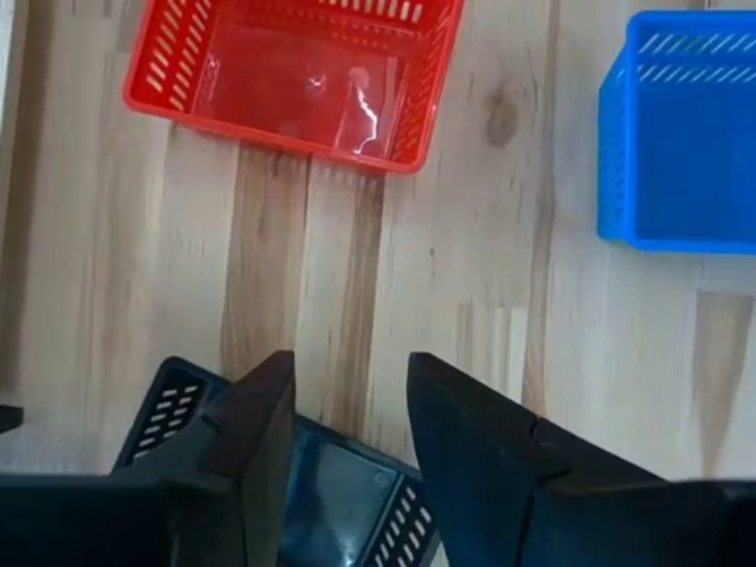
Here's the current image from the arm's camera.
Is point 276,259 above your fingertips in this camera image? yes
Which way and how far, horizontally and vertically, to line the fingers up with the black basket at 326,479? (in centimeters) left: 0.3 centimetres, then down: 15.2 centimetres
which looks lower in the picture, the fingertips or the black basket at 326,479 the black basket at 326,479
